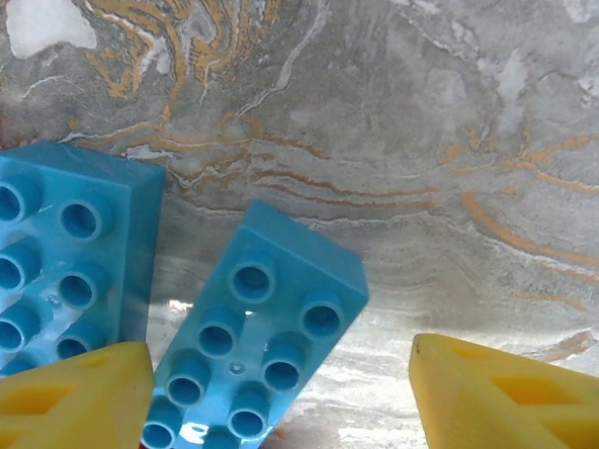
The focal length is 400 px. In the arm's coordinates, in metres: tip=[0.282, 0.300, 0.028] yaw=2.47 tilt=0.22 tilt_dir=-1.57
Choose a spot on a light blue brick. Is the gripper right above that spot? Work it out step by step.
Light blue brick: at (255, 338)
Where the gripper would land: (281, 356)
Gap right in the image ≈ -0.005 m
Gap up in the image ≈ 0.008 m
Image right, in the arm's axes = (cos(yaw), sin(yaw)) = (cos(2.47), sin(2.47)) = (-0.783, 0.622)
Image up, in the arm's axes = (-sin(yaw), cos(yaw)) = (-0.622, -0.783)
Move = gap right * image right + gap up * image up = -0.005 * (-0.783, 0.622) + 0.008 * (-0.622, -0.783) = (-0.001, -0.009) m
New position = tip + move = (0.282, 0.300) + (-0.001, -0.009) = (0.281, 0.291) m
Length of the move = sqrt((-0.001)^2 + (-0.009)^2) = 0.009 m
Lined up (within 0.02 m)? 0.009 < 0.02, so yes
